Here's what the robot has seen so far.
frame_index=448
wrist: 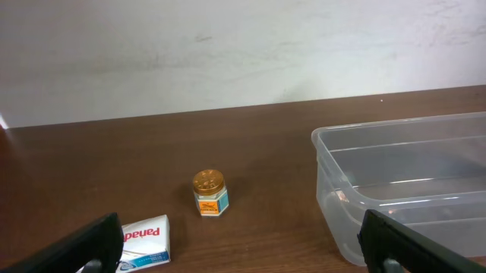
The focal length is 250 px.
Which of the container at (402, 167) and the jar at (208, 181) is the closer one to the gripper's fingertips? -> jar
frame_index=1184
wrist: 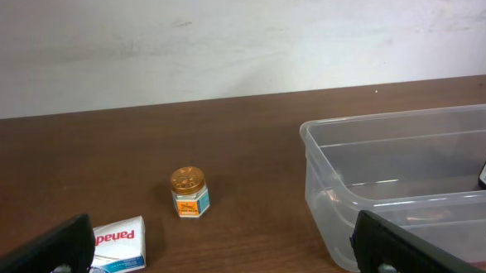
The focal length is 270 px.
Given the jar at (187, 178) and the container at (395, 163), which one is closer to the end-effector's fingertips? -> jar
